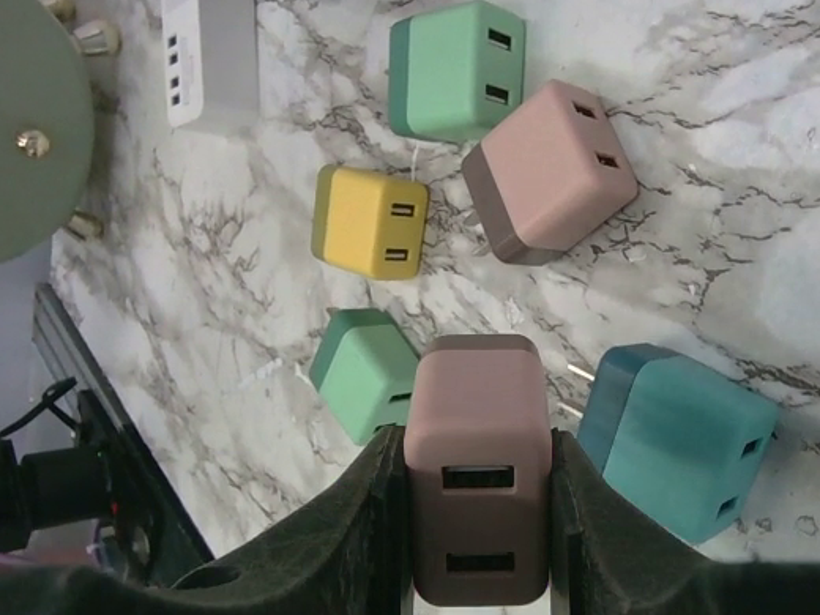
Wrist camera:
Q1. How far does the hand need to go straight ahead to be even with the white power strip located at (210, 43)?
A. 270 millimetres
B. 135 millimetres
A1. A

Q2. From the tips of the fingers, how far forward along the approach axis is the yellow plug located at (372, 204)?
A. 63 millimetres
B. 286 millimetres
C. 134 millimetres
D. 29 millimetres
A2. C

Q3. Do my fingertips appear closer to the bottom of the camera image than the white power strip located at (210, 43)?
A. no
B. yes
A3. B

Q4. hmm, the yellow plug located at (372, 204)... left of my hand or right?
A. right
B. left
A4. B

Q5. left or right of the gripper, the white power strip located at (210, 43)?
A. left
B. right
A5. A

